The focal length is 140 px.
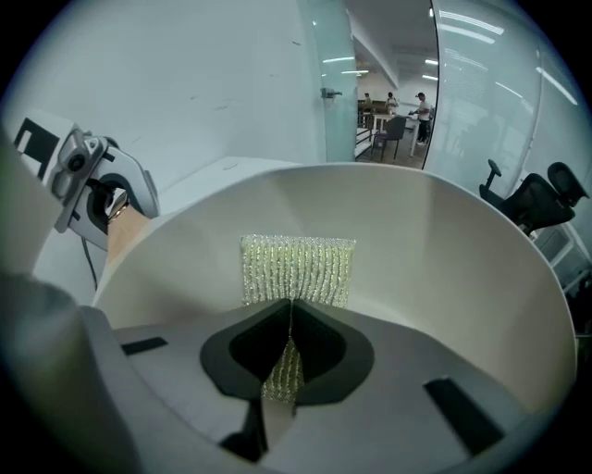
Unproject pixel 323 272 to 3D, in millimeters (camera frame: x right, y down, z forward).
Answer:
(25, 35, 117)

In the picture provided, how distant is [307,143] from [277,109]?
385 millimetres

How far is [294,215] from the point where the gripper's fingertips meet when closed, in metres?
0.075

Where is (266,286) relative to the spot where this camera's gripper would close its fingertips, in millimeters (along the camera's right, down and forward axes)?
(-18, -4, 14)

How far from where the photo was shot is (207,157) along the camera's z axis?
1.787 feet

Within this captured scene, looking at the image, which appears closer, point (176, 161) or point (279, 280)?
point (279, 280)

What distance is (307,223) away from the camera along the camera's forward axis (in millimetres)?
132

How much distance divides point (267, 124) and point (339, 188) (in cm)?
87.2

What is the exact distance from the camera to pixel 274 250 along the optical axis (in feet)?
0.401

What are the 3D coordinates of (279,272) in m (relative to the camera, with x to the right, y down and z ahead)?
(-0.013, 0.035, 0.120)

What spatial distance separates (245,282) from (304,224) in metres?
0.079

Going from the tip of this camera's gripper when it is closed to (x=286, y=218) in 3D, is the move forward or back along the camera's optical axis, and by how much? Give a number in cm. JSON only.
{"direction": "forward", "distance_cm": 2.7}

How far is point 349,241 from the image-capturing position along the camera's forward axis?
0.403ft

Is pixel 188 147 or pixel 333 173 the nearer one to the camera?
pixel 333 173

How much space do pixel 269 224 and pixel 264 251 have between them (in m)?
0.026

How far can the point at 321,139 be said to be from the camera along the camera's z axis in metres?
1.126

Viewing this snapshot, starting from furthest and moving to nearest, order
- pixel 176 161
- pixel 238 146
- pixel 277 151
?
pixel 277 151
pixel 238 146
pixel 176 161

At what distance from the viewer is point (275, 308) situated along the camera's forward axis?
0.092 metres

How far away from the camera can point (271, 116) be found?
68.8 centimetres

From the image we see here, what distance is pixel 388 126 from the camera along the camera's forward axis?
171.0 centimetres

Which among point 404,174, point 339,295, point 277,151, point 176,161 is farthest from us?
point 277,151

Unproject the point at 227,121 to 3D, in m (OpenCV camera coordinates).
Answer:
(-0.325, -0.535, 0.531)

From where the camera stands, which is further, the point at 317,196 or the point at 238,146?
the point at 238,146

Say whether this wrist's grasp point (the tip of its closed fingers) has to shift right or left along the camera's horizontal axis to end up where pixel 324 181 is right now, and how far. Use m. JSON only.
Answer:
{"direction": "right", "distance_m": 0.030}

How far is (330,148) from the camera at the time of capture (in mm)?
1117

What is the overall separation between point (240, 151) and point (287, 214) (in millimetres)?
728

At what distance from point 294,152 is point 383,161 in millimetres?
2130
